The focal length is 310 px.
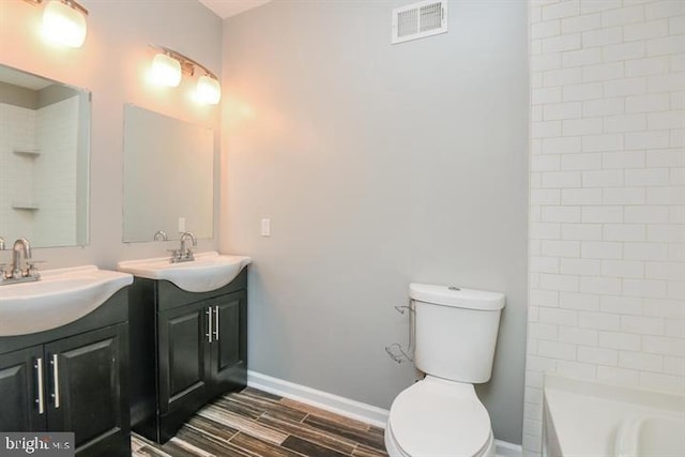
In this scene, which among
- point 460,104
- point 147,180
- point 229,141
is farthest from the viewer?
point 229,141

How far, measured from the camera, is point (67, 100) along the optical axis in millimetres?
1551

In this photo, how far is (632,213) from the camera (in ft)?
3.99

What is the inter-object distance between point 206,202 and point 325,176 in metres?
0.97

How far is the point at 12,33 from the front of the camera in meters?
1.35

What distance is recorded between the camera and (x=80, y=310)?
4.09 feet

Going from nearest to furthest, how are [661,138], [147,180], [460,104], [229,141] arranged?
[661,138] → [460,104] → [147,180] → [229,141]

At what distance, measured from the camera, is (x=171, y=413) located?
1668 mm

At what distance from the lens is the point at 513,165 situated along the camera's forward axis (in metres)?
1.48

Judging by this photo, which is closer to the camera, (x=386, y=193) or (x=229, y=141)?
(x=386, y=193)

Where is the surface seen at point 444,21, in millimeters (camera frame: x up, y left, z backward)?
(1074, -531, -1601)

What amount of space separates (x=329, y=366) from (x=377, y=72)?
1.80m

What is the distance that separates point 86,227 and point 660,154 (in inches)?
103

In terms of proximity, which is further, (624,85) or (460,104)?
(460,104)

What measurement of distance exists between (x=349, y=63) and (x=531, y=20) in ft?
3.06

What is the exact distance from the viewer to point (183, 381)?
5.72ft

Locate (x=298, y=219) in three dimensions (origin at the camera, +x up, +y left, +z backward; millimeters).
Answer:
(56, 292, -2027)

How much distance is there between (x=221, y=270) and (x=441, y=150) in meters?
1.44

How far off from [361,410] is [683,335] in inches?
59.7

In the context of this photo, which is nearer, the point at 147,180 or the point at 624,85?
the point at 624,85

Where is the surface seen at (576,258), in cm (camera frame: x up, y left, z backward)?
(-13, -98, -129)

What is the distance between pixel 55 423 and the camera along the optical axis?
123 centimetres

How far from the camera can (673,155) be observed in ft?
3.83
